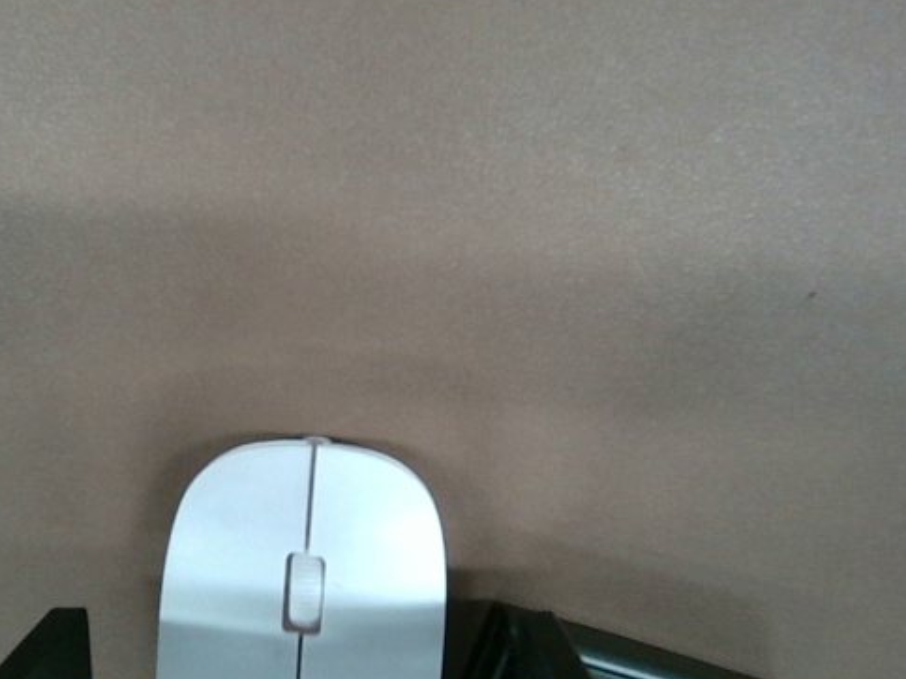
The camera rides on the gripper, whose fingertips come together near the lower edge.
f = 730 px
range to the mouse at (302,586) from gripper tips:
1.4 in
